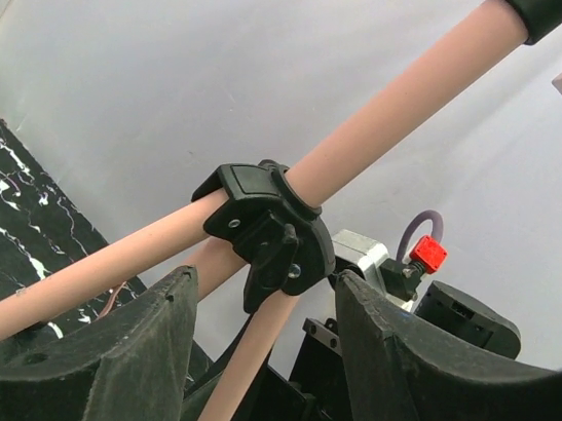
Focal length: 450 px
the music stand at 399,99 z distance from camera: 6.4 inches
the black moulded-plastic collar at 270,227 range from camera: 6.4 inches
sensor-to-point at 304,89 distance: 19.1 inches
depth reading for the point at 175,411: 4.6 inches
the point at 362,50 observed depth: 18.3 inches
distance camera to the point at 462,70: 6.2 inches
